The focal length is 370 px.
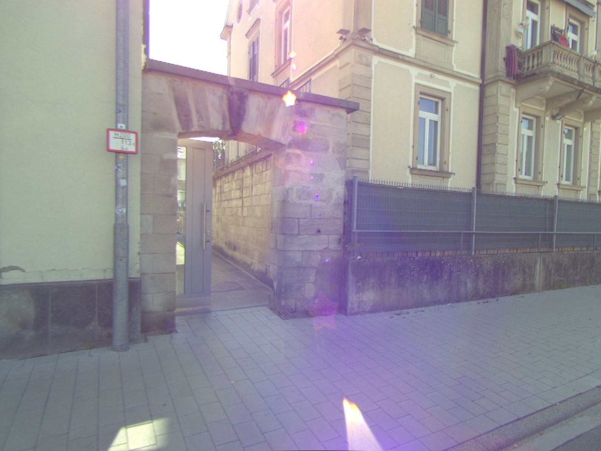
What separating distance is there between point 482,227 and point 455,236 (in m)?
0.73

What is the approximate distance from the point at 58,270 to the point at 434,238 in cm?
506

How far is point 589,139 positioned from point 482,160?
574 centimetres

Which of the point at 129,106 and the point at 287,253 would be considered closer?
the point at 129,106

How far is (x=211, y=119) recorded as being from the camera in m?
4.33

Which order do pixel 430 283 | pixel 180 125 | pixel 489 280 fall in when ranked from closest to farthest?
pixel 180 125, pixel 430 283, pixel 489 280

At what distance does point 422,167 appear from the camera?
9989 millimetres

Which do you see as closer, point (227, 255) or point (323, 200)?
point (323, 200)

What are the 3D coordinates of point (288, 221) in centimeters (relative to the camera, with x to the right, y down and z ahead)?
(-16, -4, 483)

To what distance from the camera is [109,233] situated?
363 centimetres

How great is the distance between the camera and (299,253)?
4.88 meters

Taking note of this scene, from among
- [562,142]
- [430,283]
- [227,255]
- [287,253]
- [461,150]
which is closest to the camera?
[287,253]

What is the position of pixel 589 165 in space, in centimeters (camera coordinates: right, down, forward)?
(1077, -215, 1321)

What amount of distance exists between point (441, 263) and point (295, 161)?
2.87 meters

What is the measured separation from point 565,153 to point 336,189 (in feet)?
40.7

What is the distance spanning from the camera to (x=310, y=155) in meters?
4.89

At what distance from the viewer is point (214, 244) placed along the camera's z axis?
1087 cm

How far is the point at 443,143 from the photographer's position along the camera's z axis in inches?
412

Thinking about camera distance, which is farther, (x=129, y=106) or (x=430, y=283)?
(x=430, y=283)

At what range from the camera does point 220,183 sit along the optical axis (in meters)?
10.1

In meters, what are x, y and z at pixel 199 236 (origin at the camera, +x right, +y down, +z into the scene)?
(-1.34, 0.14, 5.02)

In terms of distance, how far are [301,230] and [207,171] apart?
1.48m

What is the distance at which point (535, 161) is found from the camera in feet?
38.7
